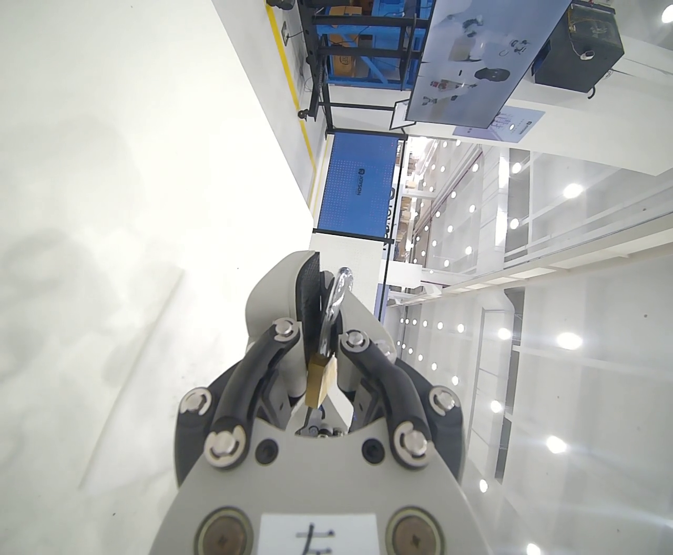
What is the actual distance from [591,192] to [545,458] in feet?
12.837

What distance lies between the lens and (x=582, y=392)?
3066 mm

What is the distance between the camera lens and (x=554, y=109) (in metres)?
2.465

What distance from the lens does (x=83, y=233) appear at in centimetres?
14.8

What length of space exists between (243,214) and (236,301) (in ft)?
0.420

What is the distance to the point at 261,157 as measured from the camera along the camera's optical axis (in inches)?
14.00

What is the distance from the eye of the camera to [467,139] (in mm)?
3158

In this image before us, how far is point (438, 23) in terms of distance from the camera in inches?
61.73

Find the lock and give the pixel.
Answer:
(320, 381)

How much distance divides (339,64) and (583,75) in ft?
8.152

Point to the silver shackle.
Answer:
[340, 295]

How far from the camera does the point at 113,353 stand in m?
0.186

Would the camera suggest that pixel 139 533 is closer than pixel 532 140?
Yes

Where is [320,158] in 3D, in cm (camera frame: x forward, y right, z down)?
(340.6, -7.4, -162.9)

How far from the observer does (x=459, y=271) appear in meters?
5.861

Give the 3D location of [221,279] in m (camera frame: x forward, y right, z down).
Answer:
(0.319, -0.134, 0.001)

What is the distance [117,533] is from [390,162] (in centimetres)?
386.7

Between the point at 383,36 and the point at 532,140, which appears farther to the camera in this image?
the point at 532,140

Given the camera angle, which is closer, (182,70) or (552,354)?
(182,70)
